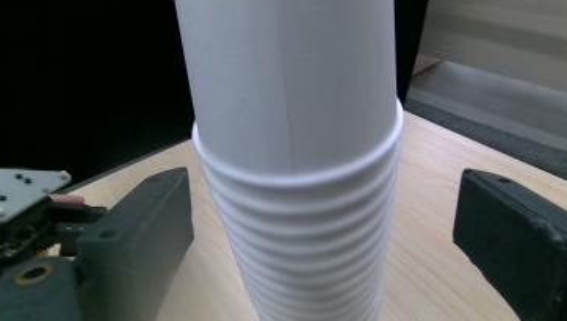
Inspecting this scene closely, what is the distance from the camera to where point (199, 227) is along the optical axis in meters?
0.416

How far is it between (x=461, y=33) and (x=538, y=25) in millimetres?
302

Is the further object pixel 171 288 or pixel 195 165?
pixel 195 165

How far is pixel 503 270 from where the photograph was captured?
0.079m

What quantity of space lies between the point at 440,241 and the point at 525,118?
151.7cm

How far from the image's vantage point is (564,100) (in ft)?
4.493

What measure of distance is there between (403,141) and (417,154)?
3.4 centimetres

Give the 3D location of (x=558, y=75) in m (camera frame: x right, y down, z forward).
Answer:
(1.083, -0.334, 1.305)

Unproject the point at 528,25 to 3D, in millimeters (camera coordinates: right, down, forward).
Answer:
(965, -531, 1309)

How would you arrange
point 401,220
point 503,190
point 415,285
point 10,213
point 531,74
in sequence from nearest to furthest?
1. point 503,190
2. point 10,213
3. point 415,285
4. point 401,220
5. point 531,74

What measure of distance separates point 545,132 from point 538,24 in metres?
0.470

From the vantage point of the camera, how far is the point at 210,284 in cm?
35.2

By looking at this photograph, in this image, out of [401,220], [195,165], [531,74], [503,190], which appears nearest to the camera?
[503,190]

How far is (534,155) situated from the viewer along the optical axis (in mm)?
1403

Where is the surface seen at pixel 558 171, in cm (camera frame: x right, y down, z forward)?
(109.6, 4.3, 131.7)

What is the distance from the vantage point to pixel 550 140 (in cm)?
144.2

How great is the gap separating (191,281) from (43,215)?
0.150 m

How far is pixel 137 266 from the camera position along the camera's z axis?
68mm

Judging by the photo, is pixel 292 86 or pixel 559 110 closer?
pixel 292 86

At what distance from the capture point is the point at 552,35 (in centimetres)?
126.1

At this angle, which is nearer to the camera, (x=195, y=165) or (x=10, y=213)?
(x=10, y=213)

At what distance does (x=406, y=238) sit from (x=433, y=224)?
0.038 m

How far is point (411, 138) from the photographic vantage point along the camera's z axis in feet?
1.659
